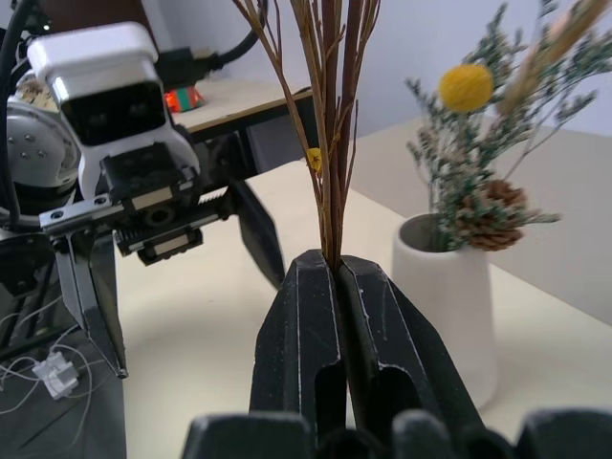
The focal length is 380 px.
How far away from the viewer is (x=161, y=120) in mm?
193

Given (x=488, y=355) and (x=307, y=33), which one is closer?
(x=307, y=33)

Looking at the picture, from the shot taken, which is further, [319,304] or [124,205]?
[124,205]

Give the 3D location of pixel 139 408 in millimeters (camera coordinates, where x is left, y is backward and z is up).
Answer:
(145, -336, -162)

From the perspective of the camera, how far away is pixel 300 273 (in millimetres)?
78

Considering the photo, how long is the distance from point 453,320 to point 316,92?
0.710 ft

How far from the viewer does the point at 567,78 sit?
201mm

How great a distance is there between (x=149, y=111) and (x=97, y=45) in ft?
0.12

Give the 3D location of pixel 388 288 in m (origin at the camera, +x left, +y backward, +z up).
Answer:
(-0.017, -0.075, -0.012)

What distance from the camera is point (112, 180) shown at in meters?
0.18

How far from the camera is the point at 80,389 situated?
47.02 inches

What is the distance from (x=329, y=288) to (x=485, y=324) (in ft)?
0.76

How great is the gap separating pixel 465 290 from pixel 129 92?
0.22m

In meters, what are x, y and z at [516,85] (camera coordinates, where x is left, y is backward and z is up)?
(-0.117, -0.202, 0.078)

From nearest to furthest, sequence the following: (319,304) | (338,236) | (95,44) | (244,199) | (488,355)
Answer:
1. (319,304)
2. (338,236)
3. (95,44)
4. (244,199)
5. (488,355)

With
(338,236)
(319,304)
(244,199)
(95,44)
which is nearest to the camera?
(319,304)

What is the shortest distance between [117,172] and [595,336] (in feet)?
1.28

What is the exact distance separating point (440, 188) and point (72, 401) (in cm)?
134.8

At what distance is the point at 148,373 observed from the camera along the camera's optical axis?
371mm

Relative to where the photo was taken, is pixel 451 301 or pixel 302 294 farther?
pixel 451 301

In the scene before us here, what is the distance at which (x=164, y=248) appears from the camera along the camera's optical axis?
0.22m

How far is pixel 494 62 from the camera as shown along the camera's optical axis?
0.20 metres

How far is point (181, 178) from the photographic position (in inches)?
7.47
